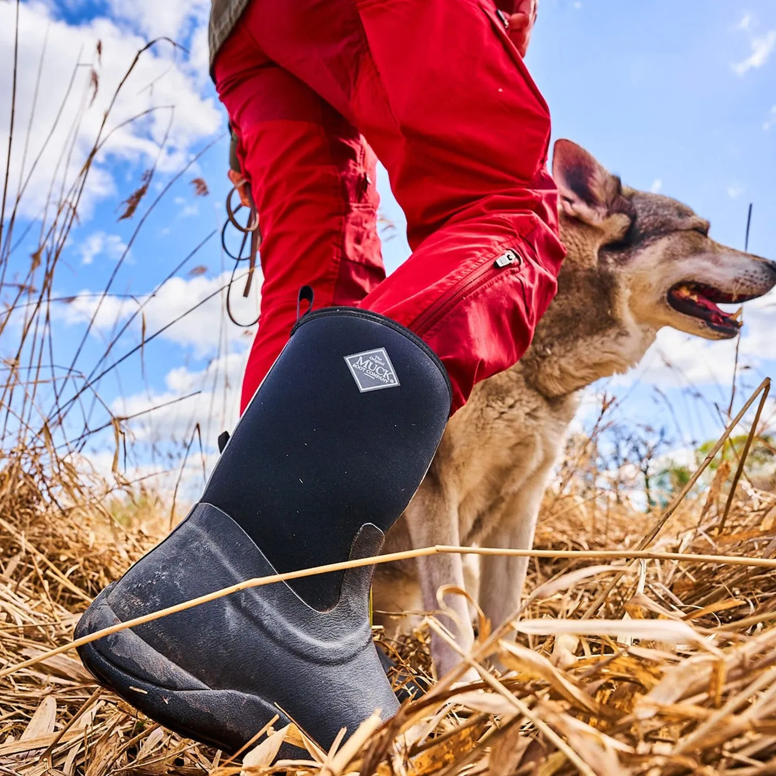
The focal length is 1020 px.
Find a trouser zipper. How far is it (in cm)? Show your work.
Location: (464, 289)
Edge pixels: (411, 330), (516, 250)
Size in pixels = √((516 - 411)² + (330 - 250)²) = 132 px
Physical size ≈ 11.0 cm
Depth = focal length × physical size / size in pixels = 1020 × 11.0 / 132 = 85.0 cm
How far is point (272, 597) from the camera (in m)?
0.789
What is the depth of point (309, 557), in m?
0.807
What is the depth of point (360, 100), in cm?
97.1
